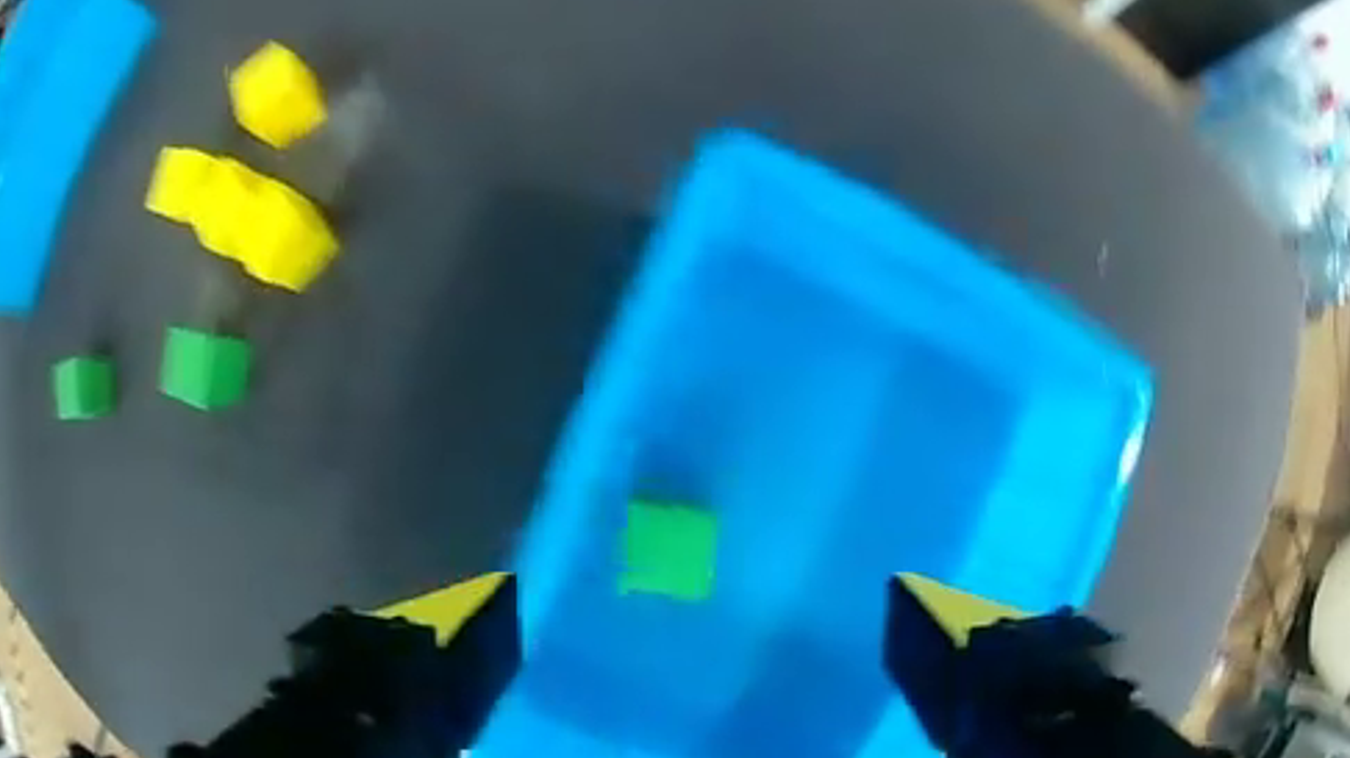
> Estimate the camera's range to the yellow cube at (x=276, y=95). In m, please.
The depth of the yellow cube at (x=276, y=95) is 0.179m.
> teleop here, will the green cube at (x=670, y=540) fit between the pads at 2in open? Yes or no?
Yes.
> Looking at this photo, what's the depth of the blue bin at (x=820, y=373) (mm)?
From the lens, the blue bin at (x=820, y=373) is about 221mm away.
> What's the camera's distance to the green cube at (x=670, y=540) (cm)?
From where the picture was taken, the green cube at (x=670, y=540) is about 18.5cm away.
